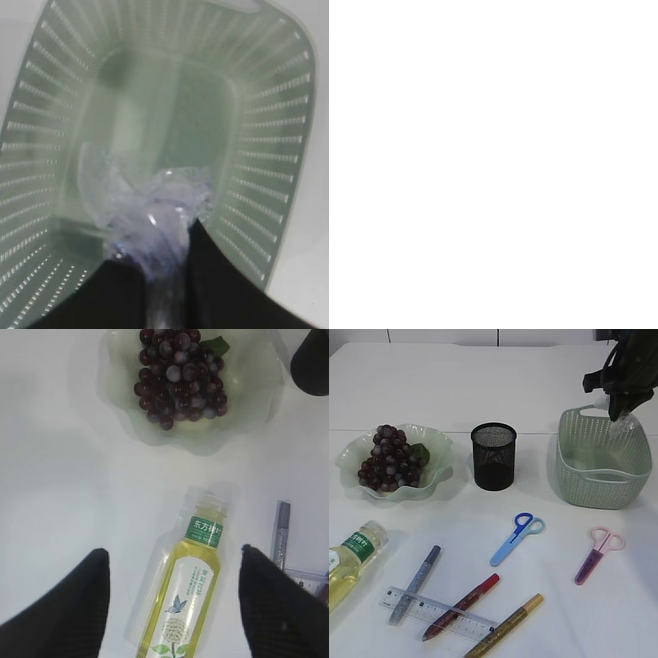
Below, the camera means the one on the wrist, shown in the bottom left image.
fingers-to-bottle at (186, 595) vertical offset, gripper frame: 17 cm down
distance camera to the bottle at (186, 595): 36 cm
